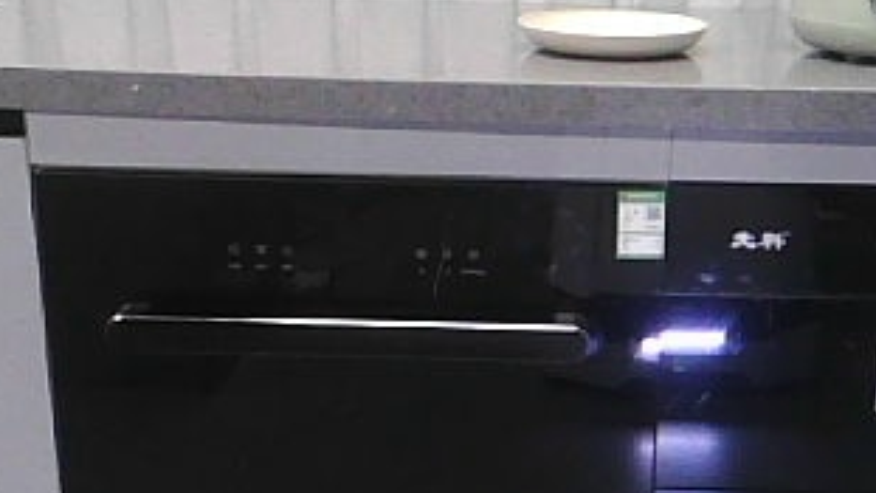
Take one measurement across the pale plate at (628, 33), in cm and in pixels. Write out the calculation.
Real span ~ 16.7 cm
Opposite edges: (528, 33), (699, 33)
Apparent span = 699 - 528 = 171 px
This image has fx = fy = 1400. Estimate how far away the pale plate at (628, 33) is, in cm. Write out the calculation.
Distance = focal length * real span / apparent span = 1400 * 16.7 / 171 = 136.7 cm
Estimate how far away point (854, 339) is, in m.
1.303
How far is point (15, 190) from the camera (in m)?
1.269
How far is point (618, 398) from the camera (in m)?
1.326
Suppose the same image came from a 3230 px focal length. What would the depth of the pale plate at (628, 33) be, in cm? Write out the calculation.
Distance = focal length * real span / apparent span = 3230 * 16.7 / 171 = 315.4 cm
